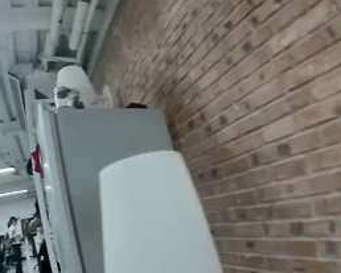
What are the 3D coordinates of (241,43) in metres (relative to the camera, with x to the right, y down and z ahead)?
(0.253, -0.333, 0.748)

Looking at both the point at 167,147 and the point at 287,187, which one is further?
the point at 167,147

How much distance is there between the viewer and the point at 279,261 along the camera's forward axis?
0.579 m

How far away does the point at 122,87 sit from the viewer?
1.501 metres

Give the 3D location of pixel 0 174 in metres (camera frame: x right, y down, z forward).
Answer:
(-3.553, 0.569, 3.263)

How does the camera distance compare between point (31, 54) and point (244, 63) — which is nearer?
point (244, 63)

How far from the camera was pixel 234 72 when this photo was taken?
0.777 m

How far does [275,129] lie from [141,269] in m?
0.613

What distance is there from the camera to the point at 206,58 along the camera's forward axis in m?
0.877

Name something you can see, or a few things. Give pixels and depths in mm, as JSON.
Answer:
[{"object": "shade", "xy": [157, 231], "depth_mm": 206}]

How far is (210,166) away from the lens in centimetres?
86.4

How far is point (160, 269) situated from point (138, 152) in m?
0.666

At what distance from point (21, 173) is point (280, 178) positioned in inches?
179.56

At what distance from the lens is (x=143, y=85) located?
127.6 centimetres

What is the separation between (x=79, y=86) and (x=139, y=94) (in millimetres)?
420

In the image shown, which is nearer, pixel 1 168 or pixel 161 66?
pixel 161 66

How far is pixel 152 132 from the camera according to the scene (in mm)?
921

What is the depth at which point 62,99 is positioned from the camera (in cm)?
86.2
